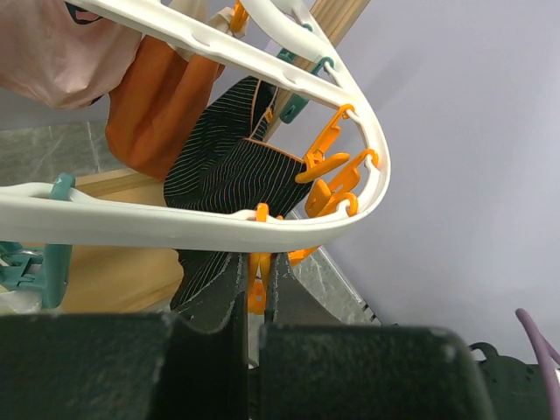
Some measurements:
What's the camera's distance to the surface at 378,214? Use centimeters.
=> 76.7 centimeters
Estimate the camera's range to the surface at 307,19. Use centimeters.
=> 30.7 centimeters
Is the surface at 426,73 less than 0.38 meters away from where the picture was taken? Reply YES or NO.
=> NO
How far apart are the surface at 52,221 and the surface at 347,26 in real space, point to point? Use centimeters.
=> 36.8 centimeters
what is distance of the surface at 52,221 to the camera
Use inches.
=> 3.7 inches
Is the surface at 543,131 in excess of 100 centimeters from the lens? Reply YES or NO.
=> NO
